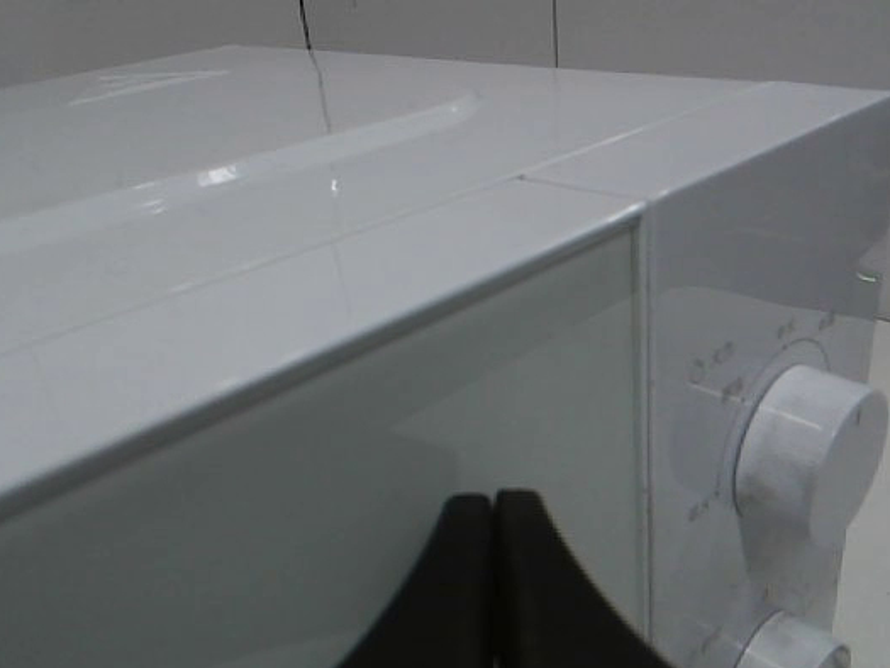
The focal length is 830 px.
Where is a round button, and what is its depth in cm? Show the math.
Position in the image: (816, 433)
Edges: (785, 526), (835, 377)
Size in pixels = √((835 − 785)² + (526 − 377)²) = 157 px
Actual size ≈ 3.3 cm
Distance = focal length × actual size / size in pixels = 830 × 3.3 / 157 = 17.4 cm
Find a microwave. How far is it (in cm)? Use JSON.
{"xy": [283, 297], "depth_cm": 10.7}
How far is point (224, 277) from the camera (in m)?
0.115
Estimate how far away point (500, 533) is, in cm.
10.5
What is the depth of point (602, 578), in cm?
15.1
